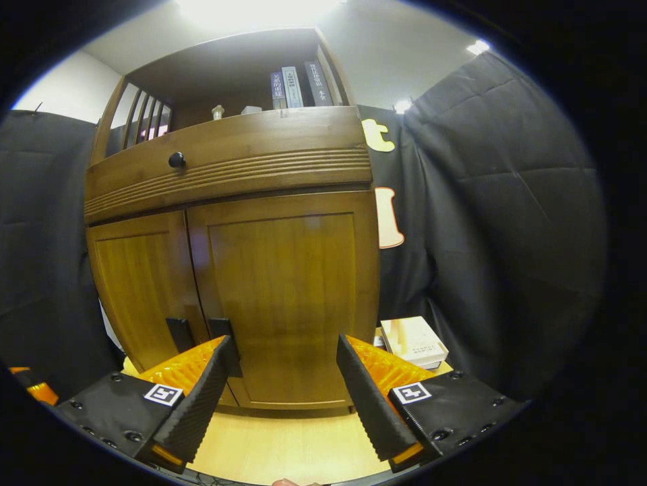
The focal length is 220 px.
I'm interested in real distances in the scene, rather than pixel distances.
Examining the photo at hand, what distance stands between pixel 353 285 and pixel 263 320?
0.468 feet

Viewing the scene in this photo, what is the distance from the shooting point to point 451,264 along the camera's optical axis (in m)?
0.805

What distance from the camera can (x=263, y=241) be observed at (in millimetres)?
270

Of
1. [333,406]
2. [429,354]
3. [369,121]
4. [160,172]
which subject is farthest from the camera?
[369,121]

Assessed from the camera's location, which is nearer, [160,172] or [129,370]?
[160,172]

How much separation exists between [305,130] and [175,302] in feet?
1.152

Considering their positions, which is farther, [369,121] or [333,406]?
[369,121]

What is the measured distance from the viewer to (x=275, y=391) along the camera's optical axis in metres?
0.320

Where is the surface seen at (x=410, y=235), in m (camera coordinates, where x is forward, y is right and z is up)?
(0.916, 0.391, 0.040)

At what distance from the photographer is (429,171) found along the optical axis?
0.853 meters

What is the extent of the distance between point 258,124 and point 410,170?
844 mm

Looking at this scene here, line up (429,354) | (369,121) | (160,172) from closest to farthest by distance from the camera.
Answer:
1. (160,172)
2. (429,354)
3. (369,121)

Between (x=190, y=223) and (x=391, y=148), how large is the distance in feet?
3.147

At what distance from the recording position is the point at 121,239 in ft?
0.802

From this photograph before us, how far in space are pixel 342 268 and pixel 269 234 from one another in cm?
10.9

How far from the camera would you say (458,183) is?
0.723m

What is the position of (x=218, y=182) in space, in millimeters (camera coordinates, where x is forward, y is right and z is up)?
(252, -136, 93)

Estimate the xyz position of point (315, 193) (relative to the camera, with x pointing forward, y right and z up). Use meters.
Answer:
(0.266, -0.009, 0.071)

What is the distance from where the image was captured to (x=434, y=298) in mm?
891

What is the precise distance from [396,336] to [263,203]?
1.919 feet

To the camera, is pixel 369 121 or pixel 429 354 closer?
pixel 429 354

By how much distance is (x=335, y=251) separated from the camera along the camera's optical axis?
0.280m

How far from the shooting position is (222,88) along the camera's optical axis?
18.86 inches
